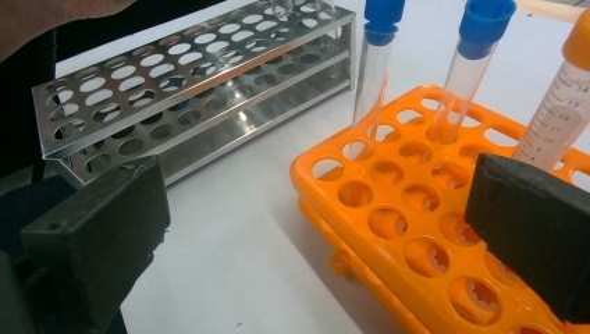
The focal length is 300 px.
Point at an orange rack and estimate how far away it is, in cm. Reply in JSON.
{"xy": [384, 198], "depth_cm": 15.1}
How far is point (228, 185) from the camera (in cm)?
23.5
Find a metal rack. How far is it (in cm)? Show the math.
Location: (181, 98)
Edge pixels: (43, 158), (352, 38)
Size in the image = √((352 - 43)² + (158 - 38)²) = 331 px
True size ≈ 24.1 cm
Depth = focal length · true size / size in the image = 300 · 24.1 / 331 = 21.8 cm
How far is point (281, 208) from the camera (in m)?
0.215
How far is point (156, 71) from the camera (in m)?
0.223
